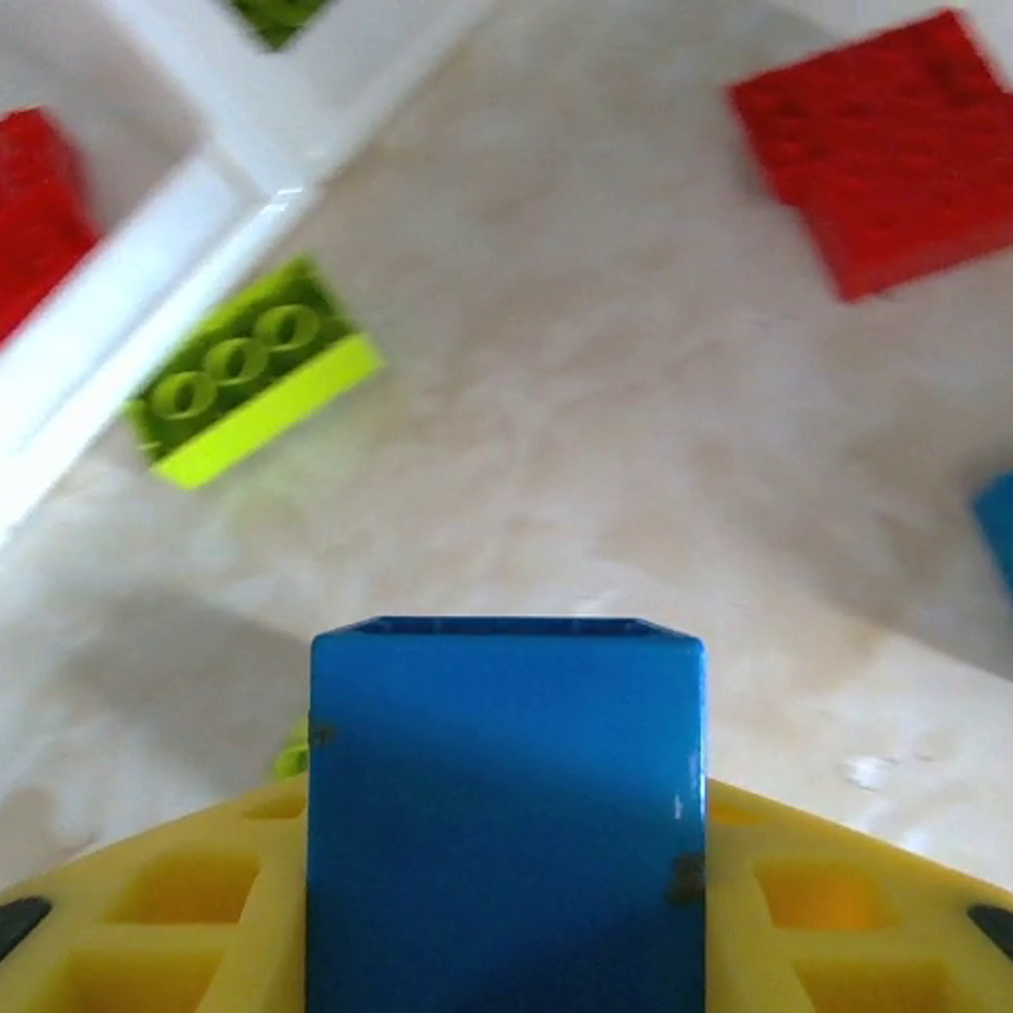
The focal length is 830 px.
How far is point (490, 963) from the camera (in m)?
0.064
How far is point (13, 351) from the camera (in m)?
0.199
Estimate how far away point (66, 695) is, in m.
0.221
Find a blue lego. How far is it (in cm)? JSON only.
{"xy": [505, 824], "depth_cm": 6.4}
